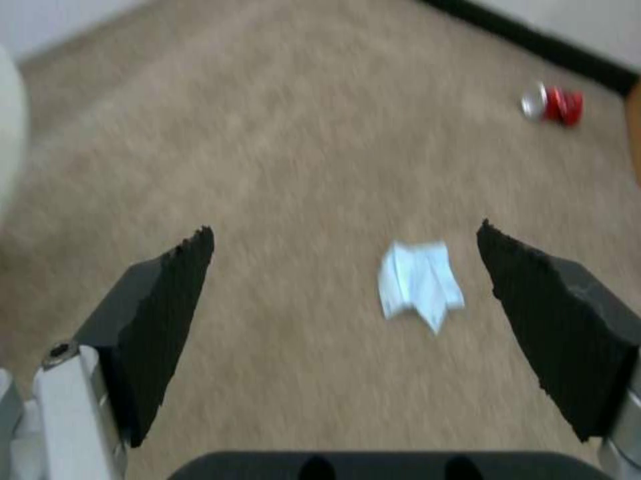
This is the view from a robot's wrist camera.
- Is the light-blue face mask @ column 420, row 283 nearer than 69 cm to the camera or not? Return a boolean.
- True
- Quick one: depth of the red can @ column 554, row 106? In centimeters, please.
- 73.1 cm
- What is the distance between the camera and the spot at pixel column 291, row 88? In centimeters, please.
- 68.2 cm
